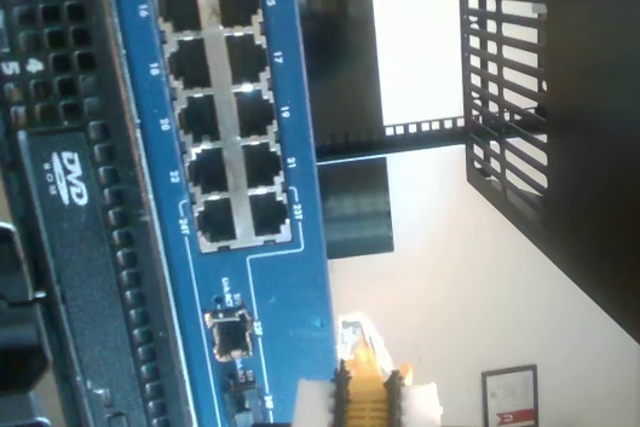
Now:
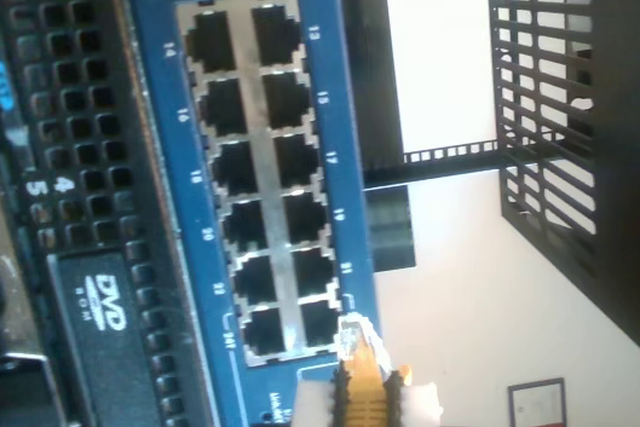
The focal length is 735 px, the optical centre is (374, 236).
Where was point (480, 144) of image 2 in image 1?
[453, 120]
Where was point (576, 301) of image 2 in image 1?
[550, 289]
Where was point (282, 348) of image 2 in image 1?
[233, 237]
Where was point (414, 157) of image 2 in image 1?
[388, 131]
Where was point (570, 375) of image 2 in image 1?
[542, 361]
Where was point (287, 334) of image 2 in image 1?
[237, 223]
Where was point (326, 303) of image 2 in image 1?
[273, 195]
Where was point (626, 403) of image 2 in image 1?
[596, 390]
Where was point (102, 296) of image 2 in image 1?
[66, 172]
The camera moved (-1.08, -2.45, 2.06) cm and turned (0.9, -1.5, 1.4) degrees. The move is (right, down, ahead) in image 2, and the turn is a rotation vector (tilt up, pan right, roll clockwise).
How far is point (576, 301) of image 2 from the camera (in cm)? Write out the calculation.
In image 1: (550, 289)
Lens distortion: small
With the camera's turn undone = (550, 289) rotated by (-0.9, 1.5, -1.4) degrees = (572, 296)
Parallax in y = 296 - 301 = -5 px, too small to triangulate
Depth: about 357.7 cm
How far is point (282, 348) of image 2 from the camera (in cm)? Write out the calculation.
In image 1: (233, 237)
Lens distortion: small
With the camera's turn undone = (233, 237) rotated by (-0.9, 1.5, -1.4) degrees = (253, 252)
Parallax in y = 252 - 348 = -96 px
Pixels from centre = 252 - 236 = 16 px
Depth = (focal length * move down - pixels from centre * move ahead) / parallax = (735 * (-2.45) - 16 * 2.06) / (-96) = (-1800.75 - 32.96) / (-96) = -1833.71 / (-96) = 19.1 cm
